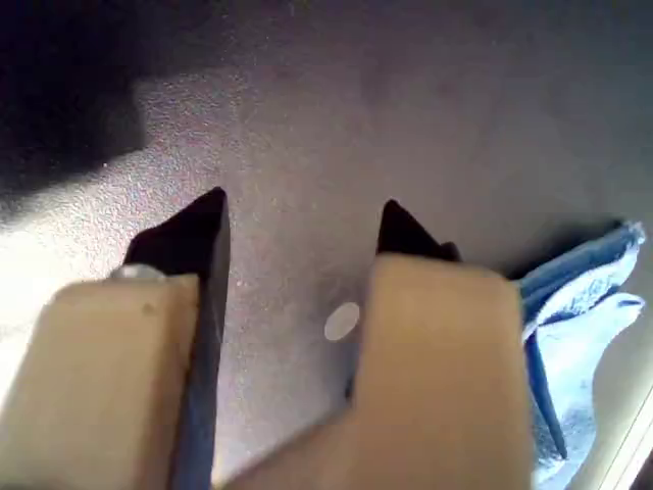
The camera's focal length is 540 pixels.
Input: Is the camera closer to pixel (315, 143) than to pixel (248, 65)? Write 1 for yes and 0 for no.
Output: 0
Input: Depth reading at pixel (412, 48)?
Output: About 19.9 cm from the camera.
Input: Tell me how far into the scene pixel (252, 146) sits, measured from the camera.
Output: Depth: 18.6 cm.
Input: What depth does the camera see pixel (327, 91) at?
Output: Its depth is about 19.0 cm.
